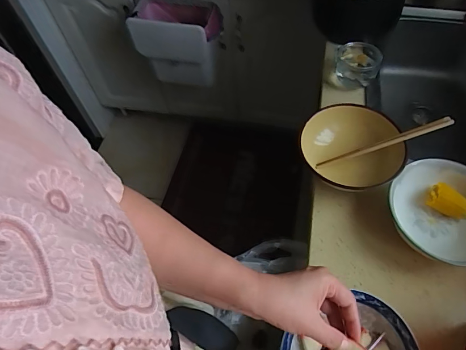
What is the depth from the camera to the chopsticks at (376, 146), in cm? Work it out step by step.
Opposite edges: (315, 167), (452, 119)
Real span across the view ≈ 25.5 cm
Span in the image = √((452 − 315)² + (167 − 119)²) = 145 px
Focal length ≈ 340 px
Depth = focal length × real span / span in the image = 340 × 25.5 / 145 = 59.8 cm
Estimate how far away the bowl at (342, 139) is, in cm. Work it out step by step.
Opposite edges: (299, 146), (406, 146)
Real span across the view ≈ 18.8 cm
Span in the image = 406 − 299 = 107 px
Depth = focal length × real span / span in the image = 340 × 18.8 / 107 = 59.7 cm
